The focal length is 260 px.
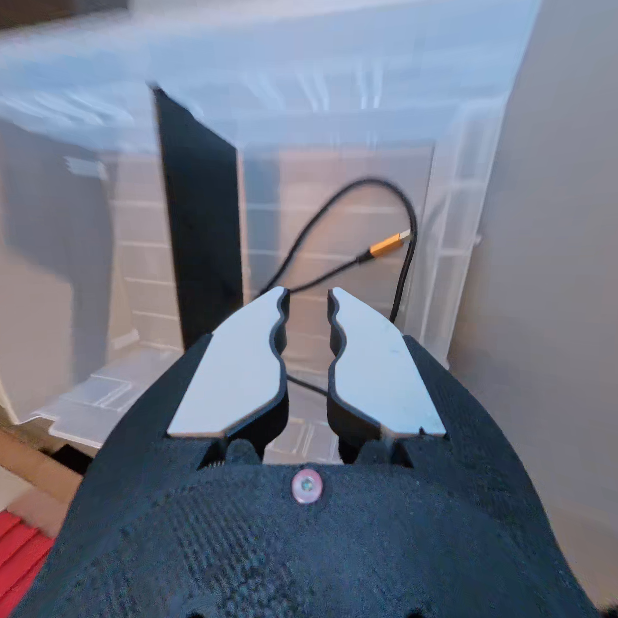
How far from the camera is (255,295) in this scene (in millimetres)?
223

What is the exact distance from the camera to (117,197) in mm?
226

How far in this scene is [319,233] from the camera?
0.636 ft

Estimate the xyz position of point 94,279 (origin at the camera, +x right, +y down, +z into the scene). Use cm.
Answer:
(-19.0, -2.6, 23.0)

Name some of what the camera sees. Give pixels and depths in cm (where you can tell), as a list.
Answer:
- orange plug (386,246): 17.6 cm
- black cable (404,274)

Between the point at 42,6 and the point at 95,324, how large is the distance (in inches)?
9.53

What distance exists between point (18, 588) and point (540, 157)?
68.4 cm

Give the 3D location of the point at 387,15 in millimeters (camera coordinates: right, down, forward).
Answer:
(23, -88, 78)

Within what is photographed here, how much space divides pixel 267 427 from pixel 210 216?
0.451 ft

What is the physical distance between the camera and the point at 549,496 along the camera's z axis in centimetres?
21.7

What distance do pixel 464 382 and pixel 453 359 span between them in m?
0.02

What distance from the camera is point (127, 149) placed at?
207 millimetres

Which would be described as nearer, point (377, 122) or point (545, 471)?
point (377, 122)

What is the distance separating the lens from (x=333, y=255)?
0.20m

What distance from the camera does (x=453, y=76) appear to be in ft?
0.33

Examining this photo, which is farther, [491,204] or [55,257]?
[55,257]

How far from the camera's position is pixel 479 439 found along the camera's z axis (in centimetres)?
6.2

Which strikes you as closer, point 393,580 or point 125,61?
point 393,580
